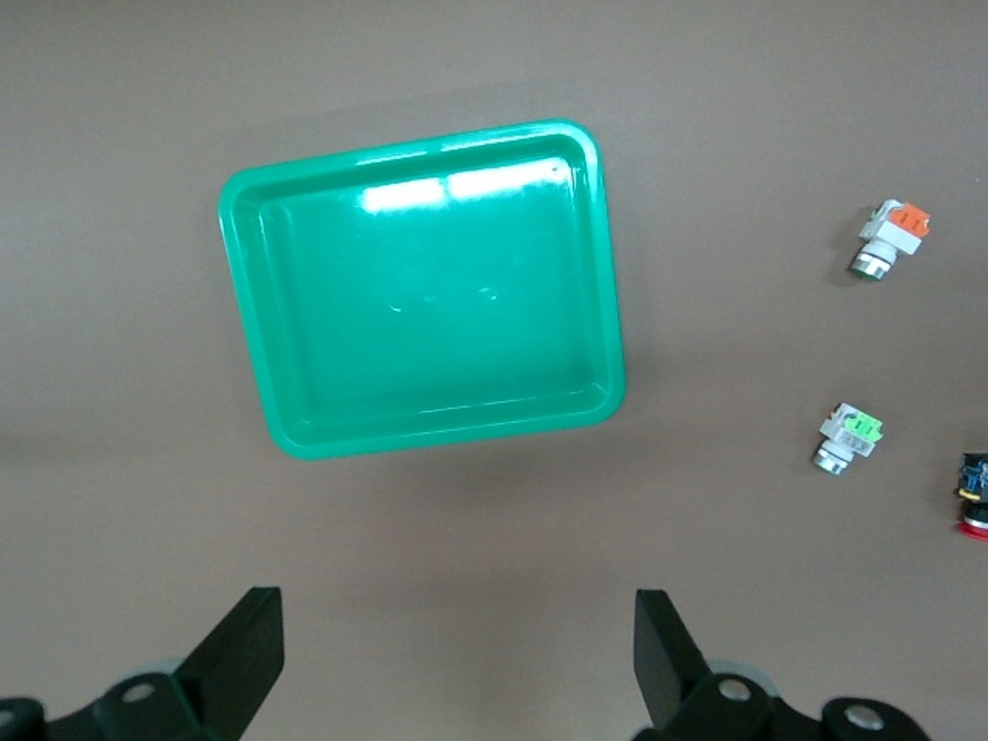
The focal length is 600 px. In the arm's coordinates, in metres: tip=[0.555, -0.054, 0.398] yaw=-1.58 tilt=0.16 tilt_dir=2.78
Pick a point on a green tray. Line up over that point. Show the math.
Green tray: at (425, 294)
Where the gripper would land: (511, 342)
Error right in the image ≈ -0.077 m
Error up in the image ≈ 0.046 m
Image right, in the arm's axes = (cos(yaw), sin(yaw)) = (cos(-1.58), sin(-1.58)) = (-0.009, -1.000)
Image up, in the arm's axes = (-sin(yaw), cos(yaw)) = (1.000, -0.009)
Move = error right × image right + error up × image up = -0.077 × (-0.009, -1.000) + 0.046 × (1.000, -0.009) = (0.047, 0.077) m
Target = tip + move = (0.555, -0.054) + (0.047, 0.077) = (0.602, 0.023) m
Distance to move = √(0.047² + 0.077²) = 0.090 m
Lined up to begin with (within 0.02 m)? 0.090 ≥ 0.02, so no
